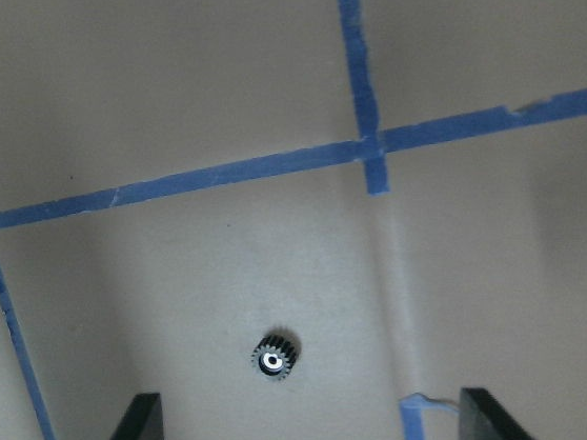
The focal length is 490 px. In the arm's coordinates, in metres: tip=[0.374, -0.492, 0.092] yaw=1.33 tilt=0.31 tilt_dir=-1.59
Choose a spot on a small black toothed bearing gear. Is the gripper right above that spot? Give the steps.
Small black toothed bearing gear: pixel (275, 356)
Going straight down, the gripper lands at: (348, 312)
Gap right in the image ~ -0.037 m
Gap up in the image ~ -0.027 m
Image right, in the arm's axes = (cos(yaw), sin(yaw)) = (cos(1.33), sin(1.33)) = (0.238, 0.971)
Image up, in the arm's axes = (-sin(yaw), cos(yaw)) = (-0.971, 0.238)
Move = gap right * image right + gap up * image up = -0.037 * (0.238, 0.971) + (-0.027) * (-0.971, 0.238) = (0.017, -0.042) m
Target = tip + move = (0.374, -0.492) + (0.017, -0.042) = (0.391, -0.534) m
Length of the move = sqrt(0.017**2 + (-0.042)**2) = 0.045 m
Lined up (within 0.02 m)? 0.045 >= 0.02, so no
